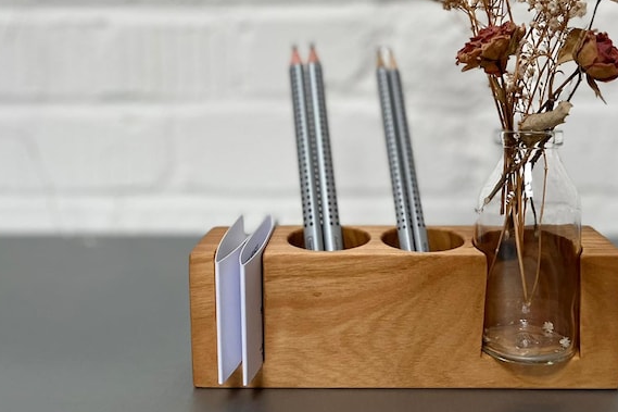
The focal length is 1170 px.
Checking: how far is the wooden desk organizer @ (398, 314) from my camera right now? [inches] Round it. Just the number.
26

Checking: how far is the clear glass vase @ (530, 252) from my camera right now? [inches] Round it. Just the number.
26

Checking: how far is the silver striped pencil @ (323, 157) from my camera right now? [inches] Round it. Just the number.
28

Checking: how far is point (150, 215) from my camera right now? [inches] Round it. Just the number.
41

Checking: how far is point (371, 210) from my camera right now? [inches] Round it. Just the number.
40

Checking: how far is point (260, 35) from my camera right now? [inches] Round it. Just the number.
40

